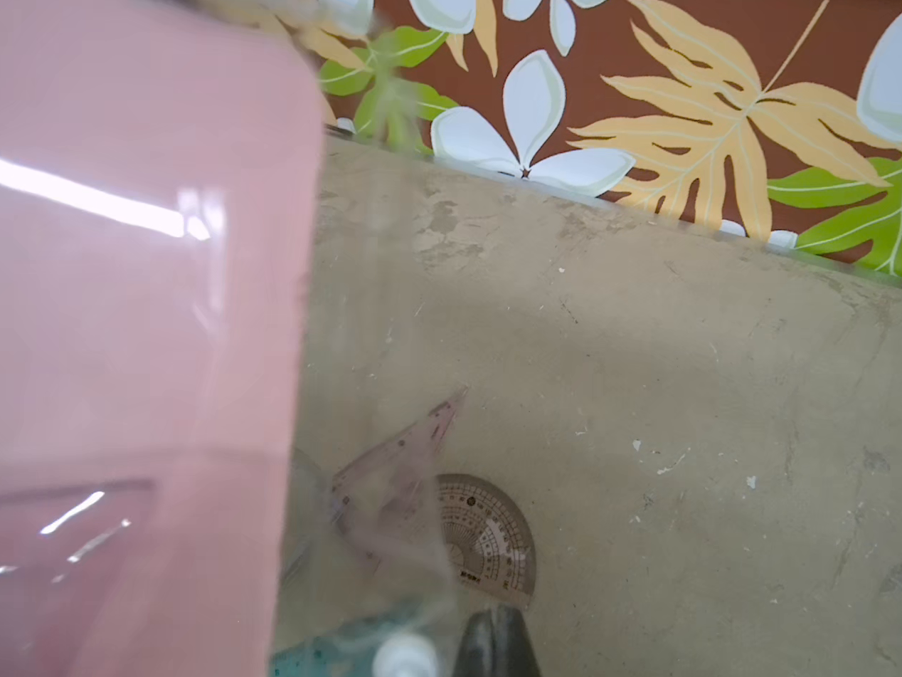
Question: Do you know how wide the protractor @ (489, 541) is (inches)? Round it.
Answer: Approximately 2 in.

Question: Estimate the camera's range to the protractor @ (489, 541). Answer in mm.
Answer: I'd say 279 mm.

